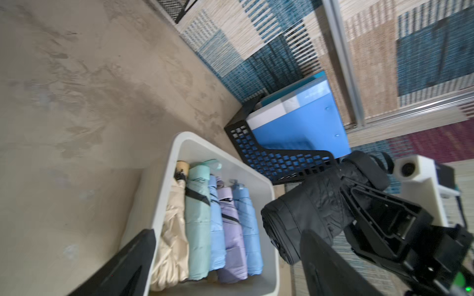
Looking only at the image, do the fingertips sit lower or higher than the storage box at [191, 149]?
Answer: Lower.
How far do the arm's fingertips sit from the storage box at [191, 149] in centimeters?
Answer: 19.2 centimeters.
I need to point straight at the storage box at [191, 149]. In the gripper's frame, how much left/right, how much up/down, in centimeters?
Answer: Left: 6.2 centimeters; down: 4.3 centimeters.
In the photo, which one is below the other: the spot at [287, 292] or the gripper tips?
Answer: The spot at [287, 292].
